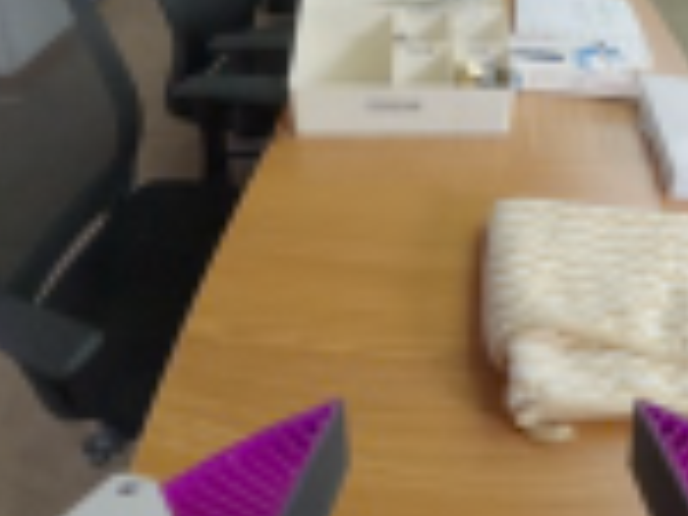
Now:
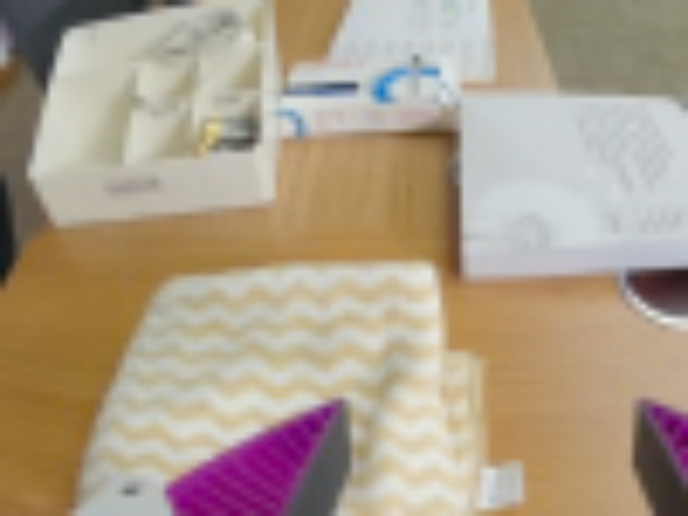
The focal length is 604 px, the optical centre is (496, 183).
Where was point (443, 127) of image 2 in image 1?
[627, 96]
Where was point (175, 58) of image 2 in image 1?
[423, 9]
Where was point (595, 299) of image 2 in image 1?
out of view
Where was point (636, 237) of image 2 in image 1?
out of view
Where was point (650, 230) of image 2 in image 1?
out of view
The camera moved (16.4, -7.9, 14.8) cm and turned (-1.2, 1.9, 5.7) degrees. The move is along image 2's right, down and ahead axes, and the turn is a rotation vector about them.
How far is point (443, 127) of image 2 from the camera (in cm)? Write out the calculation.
In image 1: (627, 96)
Lens distortion: small
Corrected for the turn = (627, 96) rotated by (1.2, -1.9, -5.7) degrees = (597, 72)
Shift in x = 597 - 443 = 154 px
Pixels from centre = 597 - 496 = 101 px
Depth = (focal length * move right - pixels from centre * move ahead) / shift = (604 * 16.4 - 101 * 14.8) / 154 = (9905.6 - 1494.8) / 154 = 8410.8 / 154 = 54.6 cm
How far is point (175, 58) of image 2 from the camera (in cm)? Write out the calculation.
In image 1: (423, 9)
Lens distortion: too large to triangulate
Depth by eye ~ 46.0 cm
